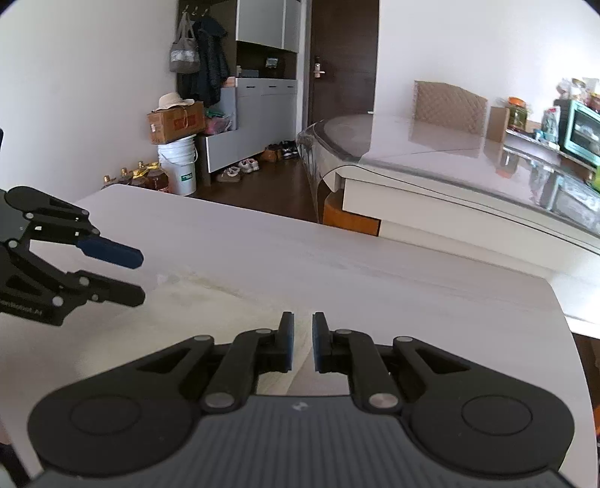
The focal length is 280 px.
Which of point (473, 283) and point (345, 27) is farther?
point (345, 27)

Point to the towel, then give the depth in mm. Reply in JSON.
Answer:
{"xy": [180, 312], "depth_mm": 215}

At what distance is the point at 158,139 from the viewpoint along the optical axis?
68.40 inches

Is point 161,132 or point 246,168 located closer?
point 161,132

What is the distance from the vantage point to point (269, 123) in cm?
272.4

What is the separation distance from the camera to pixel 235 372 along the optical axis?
0.071 meters

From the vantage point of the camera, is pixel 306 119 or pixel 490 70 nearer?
pixel 490 70

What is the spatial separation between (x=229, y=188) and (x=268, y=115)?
41.18 inches

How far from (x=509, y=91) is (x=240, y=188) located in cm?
210.6

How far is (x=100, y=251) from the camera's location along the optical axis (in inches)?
7.31

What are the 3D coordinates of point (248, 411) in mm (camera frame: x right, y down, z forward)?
(-11, 33, 52)

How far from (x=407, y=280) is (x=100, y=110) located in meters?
2.070

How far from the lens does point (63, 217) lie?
172 mm

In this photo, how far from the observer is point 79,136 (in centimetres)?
126.9

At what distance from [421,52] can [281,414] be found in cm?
185.5

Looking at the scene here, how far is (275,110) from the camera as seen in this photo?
107.79 inches

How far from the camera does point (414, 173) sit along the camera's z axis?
0.884 feet

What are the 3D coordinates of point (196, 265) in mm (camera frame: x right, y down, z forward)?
(-109, 12, 278)
